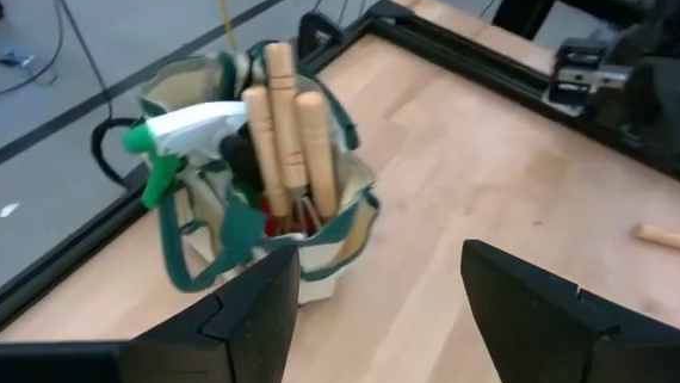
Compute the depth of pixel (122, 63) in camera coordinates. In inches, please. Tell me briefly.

Pixel (122, 63) lies at roughly 69.0 inches from the camera.

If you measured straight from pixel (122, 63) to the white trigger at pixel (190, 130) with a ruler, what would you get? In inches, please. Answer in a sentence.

distance from pixel (122, 63) to the white trigger at pixel (190, 130) is roughly 72.7 inches

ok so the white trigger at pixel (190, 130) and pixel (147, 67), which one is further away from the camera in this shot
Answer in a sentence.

Comparing the white trigger at pixel (190, 130) with pixel (147, 67), the object at greater depth is pixel (147, 67).

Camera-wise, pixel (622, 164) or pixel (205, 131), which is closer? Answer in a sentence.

Between pixel (622, 164) and pixel (205, 131), the lens is nearest to pixel (205, 131).

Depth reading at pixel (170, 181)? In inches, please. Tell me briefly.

The camera sees pixel (170, 181) at a depth of 10.5 inches.

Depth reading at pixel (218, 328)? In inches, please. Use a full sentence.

The distance from the camera to pixel (218, 328) comes out to 2.4 inches.

